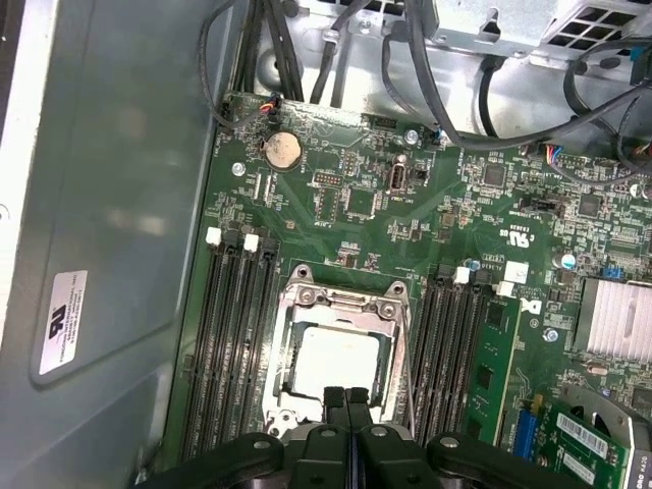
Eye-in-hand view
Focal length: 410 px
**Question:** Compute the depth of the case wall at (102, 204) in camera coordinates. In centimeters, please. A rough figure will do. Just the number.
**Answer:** 13

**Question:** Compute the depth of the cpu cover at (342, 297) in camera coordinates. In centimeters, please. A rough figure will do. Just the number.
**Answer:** 23

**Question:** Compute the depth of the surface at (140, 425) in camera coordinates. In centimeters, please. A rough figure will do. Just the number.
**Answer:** 21

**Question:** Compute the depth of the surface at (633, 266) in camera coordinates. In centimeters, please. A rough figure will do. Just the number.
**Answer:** 23

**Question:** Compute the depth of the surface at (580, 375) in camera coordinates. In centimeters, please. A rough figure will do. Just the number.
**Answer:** 23

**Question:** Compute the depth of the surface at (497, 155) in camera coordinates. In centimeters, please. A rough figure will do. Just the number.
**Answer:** 23

